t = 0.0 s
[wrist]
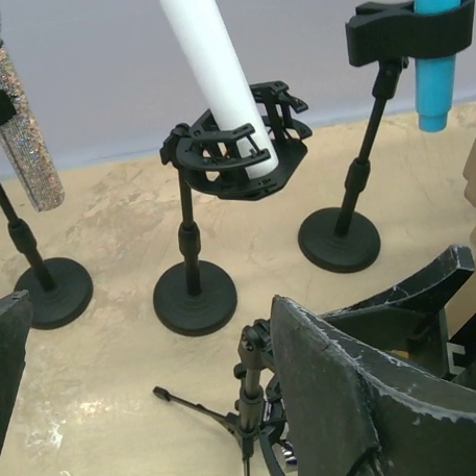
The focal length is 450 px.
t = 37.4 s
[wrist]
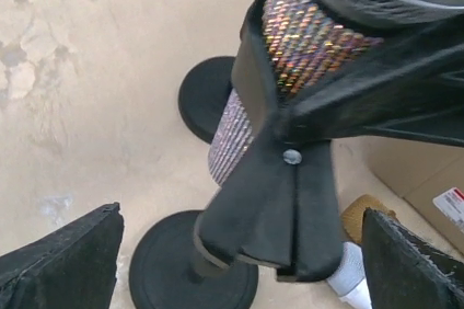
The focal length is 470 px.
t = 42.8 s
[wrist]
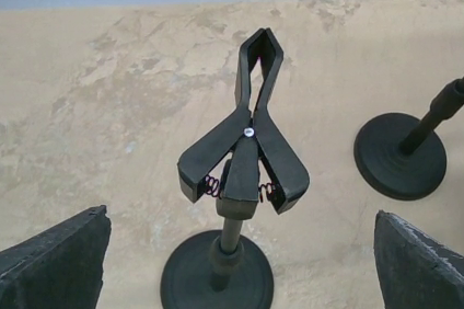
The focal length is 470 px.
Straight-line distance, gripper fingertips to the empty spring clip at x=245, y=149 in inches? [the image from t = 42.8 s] 1.7 inches.
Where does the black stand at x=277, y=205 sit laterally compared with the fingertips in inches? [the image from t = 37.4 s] 0.4 inches to the right.
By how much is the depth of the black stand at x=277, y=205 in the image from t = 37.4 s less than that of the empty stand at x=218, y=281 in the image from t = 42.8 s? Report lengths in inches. 13.0 inches.
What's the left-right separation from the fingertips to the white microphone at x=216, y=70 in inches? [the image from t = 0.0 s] 1.5 inches to the right.
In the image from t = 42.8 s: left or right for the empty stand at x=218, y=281 Left.
